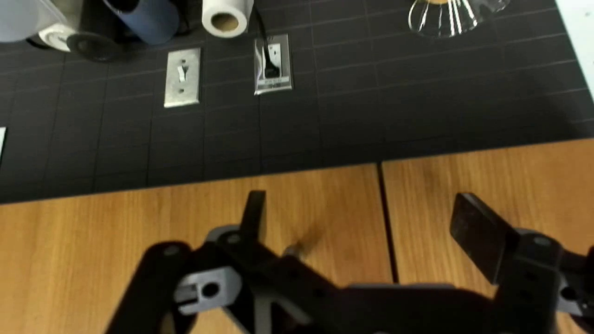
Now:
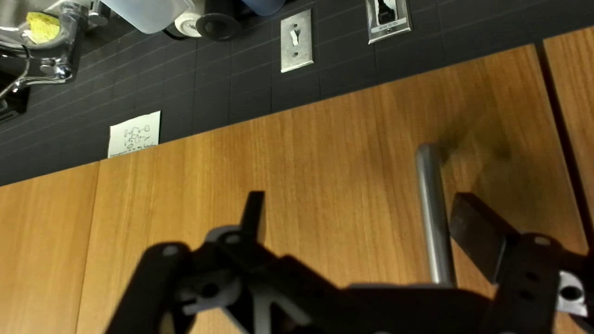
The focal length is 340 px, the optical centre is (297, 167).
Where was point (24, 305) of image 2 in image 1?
out of view
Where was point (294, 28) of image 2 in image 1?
[182, 64]
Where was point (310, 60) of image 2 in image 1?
[196, 99]
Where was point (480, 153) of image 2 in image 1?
[333, 252]
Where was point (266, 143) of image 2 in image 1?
[140, 220]
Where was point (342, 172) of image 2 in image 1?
hidden
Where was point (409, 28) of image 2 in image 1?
[291, 86]
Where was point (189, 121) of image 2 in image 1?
[45, 145]
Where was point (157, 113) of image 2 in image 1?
[2, 129]
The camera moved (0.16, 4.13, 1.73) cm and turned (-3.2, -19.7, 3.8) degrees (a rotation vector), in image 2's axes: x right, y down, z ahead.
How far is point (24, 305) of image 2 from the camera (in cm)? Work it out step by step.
Match in image 1: out of view, so can't triangulate
Depth ≈ 32.5 cm
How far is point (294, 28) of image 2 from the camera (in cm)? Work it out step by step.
Match in image 1: (182, 64)
Lens distortion: small
With the camera's turn undone = (182, 64) rotated by (3.2, 19.7, -3.8) degrees = (295, 53)
Disparity in y = 53 - 28 = 25 px
Pixels from centre = 53 - 167 = -114 px
Depth = (focal length · move down - pixels from centre · move ahead) / disparity = (340 · 4.13 - (-114) · 1.73) / 25 = (1404.2 - (-197.22)) / 25 = 1601.42 / 25 = 64.1 cm
